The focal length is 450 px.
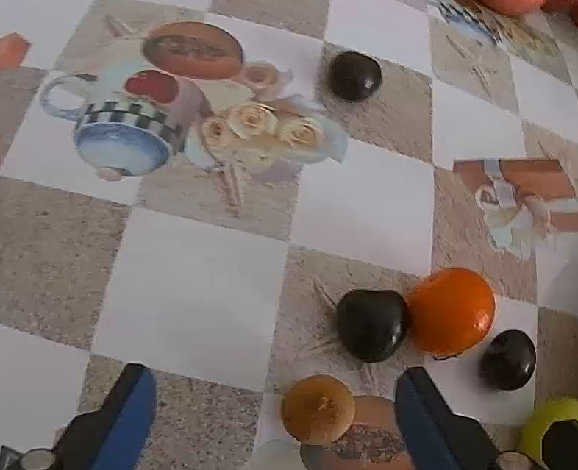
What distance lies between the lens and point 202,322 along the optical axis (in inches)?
6.50

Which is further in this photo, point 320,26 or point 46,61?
point 320,26

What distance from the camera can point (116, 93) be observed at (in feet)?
0.637

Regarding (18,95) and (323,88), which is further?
(323,88)

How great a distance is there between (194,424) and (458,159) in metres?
0.180

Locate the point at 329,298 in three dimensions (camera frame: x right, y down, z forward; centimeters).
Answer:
(1.6, 2.6, 18.1)

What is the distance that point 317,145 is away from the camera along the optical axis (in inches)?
8.14

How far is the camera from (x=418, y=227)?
204mm

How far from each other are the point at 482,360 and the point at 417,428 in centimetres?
10.5

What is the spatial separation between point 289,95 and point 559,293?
0.175 metres

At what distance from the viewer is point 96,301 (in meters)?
0.158

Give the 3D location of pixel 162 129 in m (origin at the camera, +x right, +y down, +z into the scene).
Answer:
(-0.056, -0.047, 0.192)

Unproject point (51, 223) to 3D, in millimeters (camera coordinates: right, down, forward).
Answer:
(-95, -5, 165)

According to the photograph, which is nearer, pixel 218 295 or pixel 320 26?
pixel 218 295

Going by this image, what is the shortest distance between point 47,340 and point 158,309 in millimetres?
45

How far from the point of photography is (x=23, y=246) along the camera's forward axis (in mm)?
159

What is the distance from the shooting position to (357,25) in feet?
0.805

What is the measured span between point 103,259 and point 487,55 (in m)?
0.265

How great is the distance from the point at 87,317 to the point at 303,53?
169mm

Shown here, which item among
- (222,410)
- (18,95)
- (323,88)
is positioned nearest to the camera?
(222,410)

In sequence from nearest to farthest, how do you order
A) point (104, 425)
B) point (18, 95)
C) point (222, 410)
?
point (104, 425) → point (222, 410) → point (18, 95)

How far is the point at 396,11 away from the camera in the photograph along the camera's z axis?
0.260 metres

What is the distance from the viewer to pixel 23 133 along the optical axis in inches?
6.94
